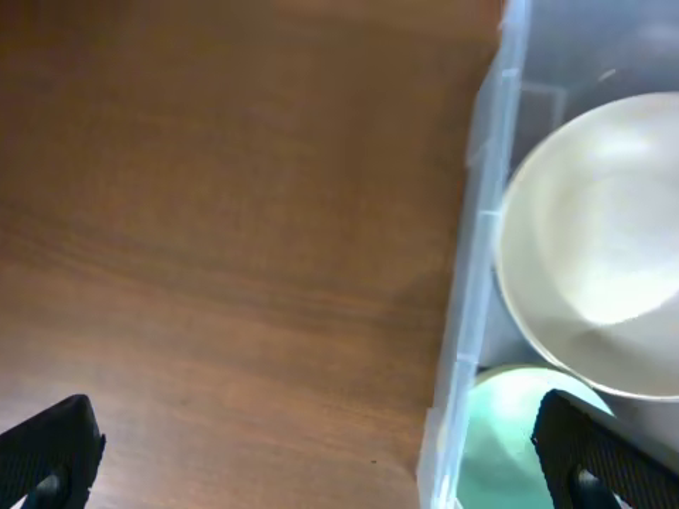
Lining my fingers up with the cream bowl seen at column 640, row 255 takes a sideways move of ten inches to the right.
Measured along the approach axis, the fingertips are short of the cream bowl by ten inches.
